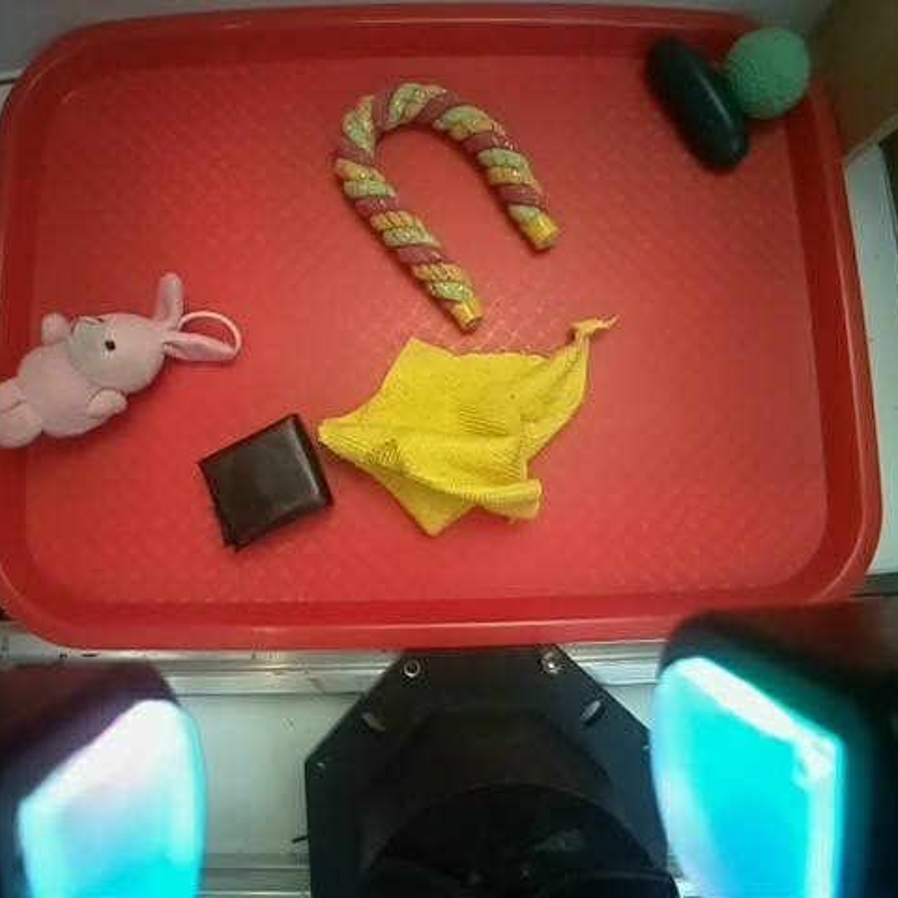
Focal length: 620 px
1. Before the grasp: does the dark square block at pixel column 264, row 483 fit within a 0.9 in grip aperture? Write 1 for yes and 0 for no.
0
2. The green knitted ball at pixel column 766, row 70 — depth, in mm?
272 mm
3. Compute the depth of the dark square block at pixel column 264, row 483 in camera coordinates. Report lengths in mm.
255 mm
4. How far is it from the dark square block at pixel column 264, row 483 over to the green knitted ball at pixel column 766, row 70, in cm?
29.7 cm
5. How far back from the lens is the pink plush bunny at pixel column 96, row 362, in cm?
24.7 cm
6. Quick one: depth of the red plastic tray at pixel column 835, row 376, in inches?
11.0 in
